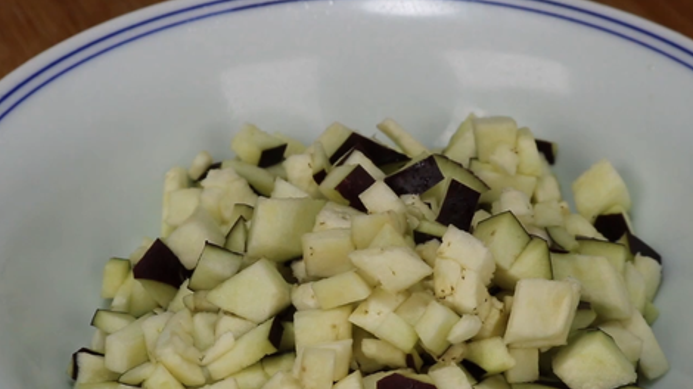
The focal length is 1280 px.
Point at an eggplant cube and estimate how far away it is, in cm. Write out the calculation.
Pixel: (593, 363)
Endpoints: (552, 360), (633, 367)
Apparent span = sqrt((633 - 552)^2 + (367 - 360)^2) = 81 px
Physical span ≈ 1.9 cm
Depth = focal length * physical span / apparent span = 1280 * 1.9 / 81 = 30.0 cm
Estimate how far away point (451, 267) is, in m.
0.300
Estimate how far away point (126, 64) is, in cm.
36.6
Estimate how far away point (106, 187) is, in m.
0.358
